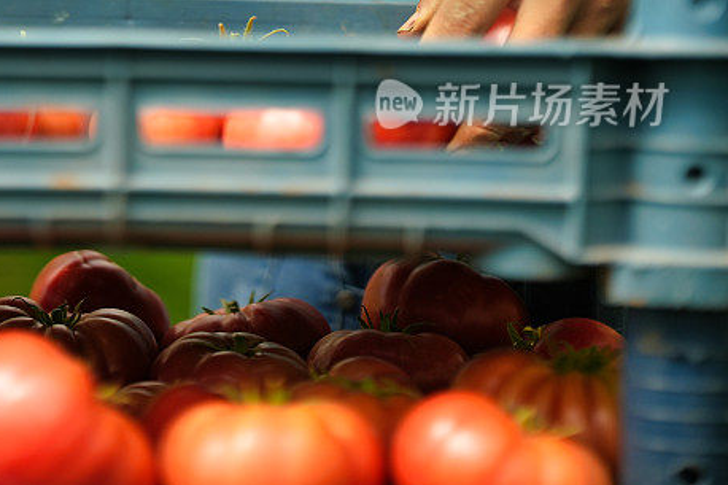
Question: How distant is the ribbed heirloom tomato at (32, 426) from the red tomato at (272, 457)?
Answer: 9.9 centimetres.

